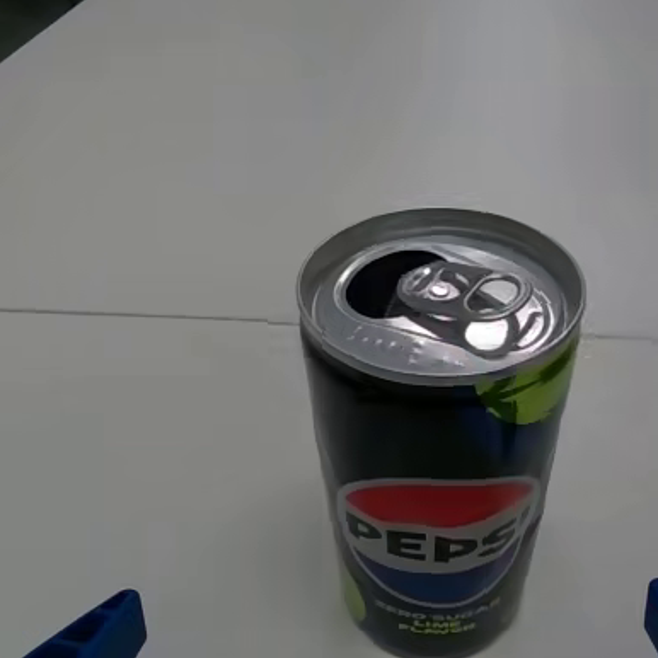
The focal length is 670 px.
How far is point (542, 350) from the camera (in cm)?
11.1
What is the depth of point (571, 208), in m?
0.340
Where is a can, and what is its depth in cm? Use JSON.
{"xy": [442, 430], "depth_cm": 11.5}
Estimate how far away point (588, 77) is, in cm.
45.8
